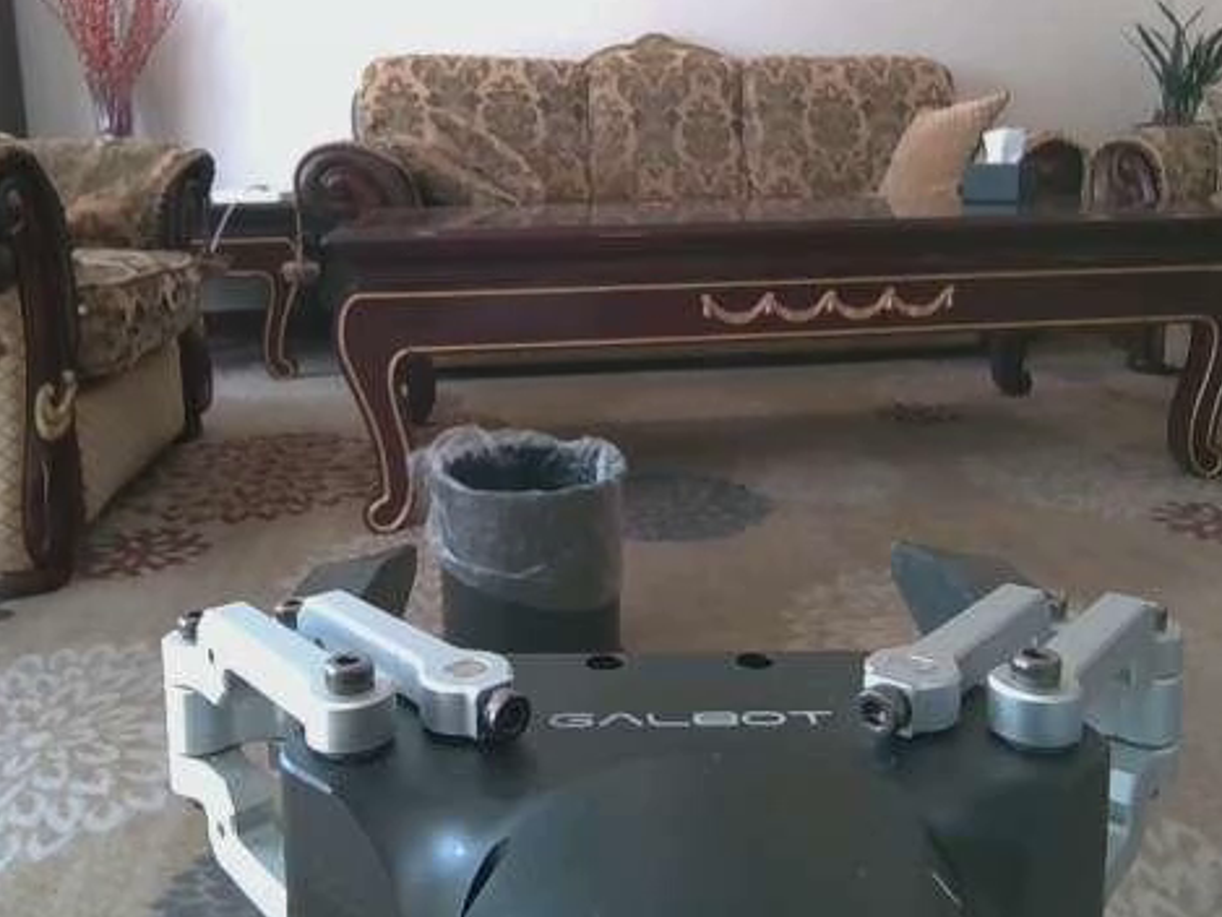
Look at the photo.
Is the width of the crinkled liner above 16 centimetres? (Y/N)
Y
